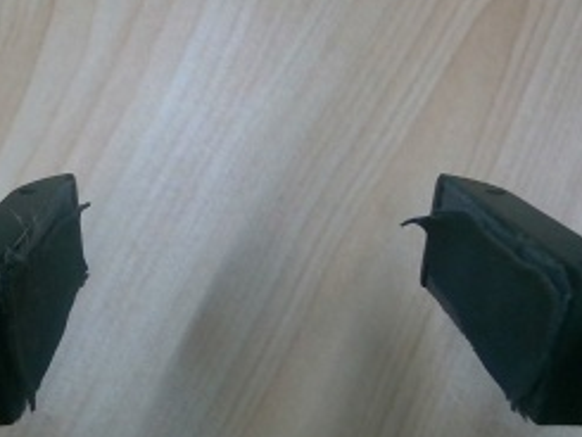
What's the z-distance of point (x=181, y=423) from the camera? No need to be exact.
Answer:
12 centimetres from the camera.
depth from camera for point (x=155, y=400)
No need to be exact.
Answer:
Depth: 12 centimetres.
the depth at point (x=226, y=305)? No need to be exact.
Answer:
The depth is 13 centimetres.
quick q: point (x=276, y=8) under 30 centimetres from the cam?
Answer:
Yes.
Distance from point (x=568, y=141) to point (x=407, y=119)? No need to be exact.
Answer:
Roughly 4 centimetres in a straight line.
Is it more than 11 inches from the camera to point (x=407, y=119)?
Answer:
No.
